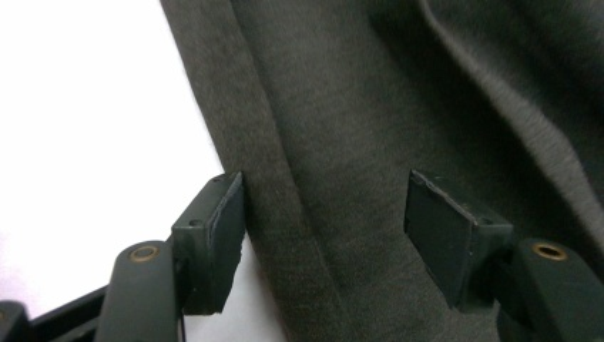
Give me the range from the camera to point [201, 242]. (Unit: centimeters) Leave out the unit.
6.7
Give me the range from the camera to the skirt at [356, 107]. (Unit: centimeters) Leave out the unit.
11.7
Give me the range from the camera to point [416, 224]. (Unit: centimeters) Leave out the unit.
9.2
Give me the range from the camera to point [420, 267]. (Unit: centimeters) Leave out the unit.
11.4
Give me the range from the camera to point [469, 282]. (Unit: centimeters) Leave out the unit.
6.9
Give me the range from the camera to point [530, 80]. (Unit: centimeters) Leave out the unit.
13.8
